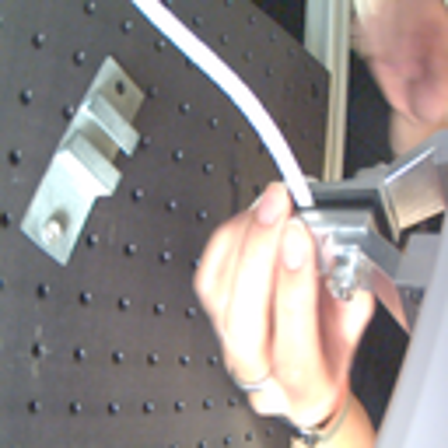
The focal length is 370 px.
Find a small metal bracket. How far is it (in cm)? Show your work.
Position in the image: (82, 169)
Edges: (58, 147), (117, 177)
Span in pixels = √((117 - 58)² + (177 - 147)²) = 66 px
Physical span ≈ 3.1 cm
Depth = focal length · physical span / span in pixels = 370 · 3.1 / 66 = 17.4 cm
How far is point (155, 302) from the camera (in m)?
0.218
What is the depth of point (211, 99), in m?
0.242
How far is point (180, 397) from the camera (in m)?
0.230
